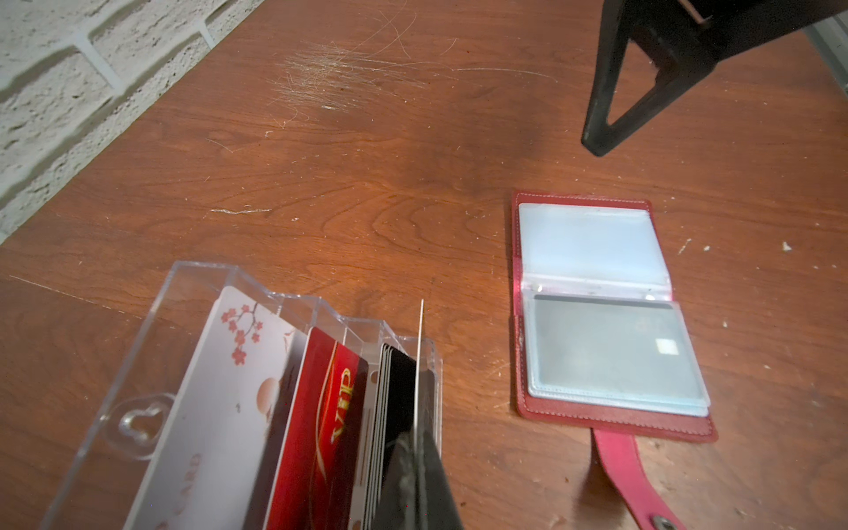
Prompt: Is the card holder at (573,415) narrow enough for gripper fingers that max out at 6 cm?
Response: No.

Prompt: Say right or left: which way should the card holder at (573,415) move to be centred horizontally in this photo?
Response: Left.

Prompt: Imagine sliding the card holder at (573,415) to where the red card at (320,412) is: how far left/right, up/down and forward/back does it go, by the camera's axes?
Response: Left 12.6 cm, up 2.1 cm, back 4.6 cm.

